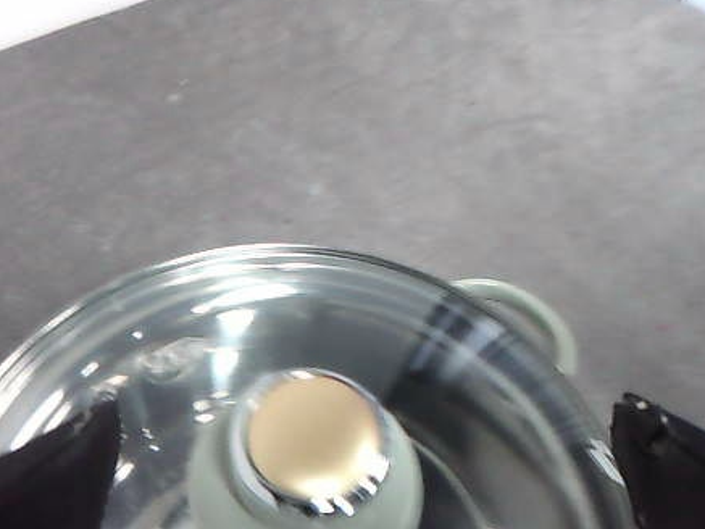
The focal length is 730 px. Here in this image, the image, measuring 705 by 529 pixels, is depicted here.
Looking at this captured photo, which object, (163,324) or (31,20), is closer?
(163,324)

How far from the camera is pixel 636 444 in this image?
122 mm

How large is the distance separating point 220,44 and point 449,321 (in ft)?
1.42

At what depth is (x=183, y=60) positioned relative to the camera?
2.085 ft

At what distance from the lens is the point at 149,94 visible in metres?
0.60

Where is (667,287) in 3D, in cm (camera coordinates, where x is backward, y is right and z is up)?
(-53.3, 23.1, -1.7)

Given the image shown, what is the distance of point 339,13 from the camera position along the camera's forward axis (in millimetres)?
721

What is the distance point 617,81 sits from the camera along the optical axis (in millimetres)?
703

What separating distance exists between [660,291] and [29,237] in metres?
0.44

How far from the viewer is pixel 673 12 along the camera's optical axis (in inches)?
31.73

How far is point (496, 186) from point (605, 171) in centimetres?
10.3

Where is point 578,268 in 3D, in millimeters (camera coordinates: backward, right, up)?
(-535, 166, -3)

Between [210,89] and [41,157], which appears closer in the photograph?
[41,157]

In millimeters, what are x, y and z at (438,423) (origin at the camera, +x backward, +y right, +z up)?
(-328, 39, -72)

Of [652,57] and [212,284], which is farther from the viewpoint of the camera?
[652,57]

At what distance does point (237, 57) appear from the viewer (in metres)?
0.65

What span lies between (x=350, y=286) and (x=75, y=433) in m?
0.22

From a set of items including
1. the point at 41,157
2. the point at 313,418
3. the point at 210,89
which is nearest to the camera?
the point at 313,418

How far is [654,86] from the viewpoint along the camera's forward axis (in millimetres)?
704

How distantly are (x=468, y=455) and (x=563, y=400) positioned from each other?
1.96 inches

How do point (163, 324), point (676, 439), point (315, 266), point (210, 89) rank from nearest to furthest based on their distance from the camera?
point (676, 439)
point (163, 324)
point (315, 266)
point (210, 89)

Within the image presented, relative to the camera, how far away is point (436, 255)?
525mm

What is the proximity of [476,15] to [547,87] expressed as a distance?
12.8cm
